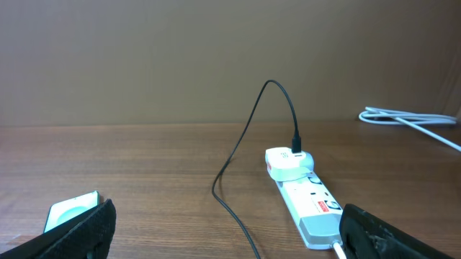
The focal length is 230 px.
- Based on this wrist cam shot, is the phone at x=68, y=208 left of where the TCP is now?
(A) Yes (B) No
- (A) Yes
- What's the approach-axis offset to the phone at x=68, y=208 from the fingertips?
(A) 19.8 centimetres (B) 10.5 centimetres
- (A) 19.8 centimetres
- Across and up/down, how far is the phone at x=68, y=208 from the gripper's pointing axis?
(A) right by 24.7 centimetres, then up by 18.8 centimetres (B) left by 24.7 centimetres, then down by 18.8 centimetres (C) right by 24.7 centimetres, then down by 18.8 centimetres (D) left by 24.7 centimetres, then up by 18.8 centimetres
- (B) left by 24.7 centimetres, then down by 18.8 centimetres
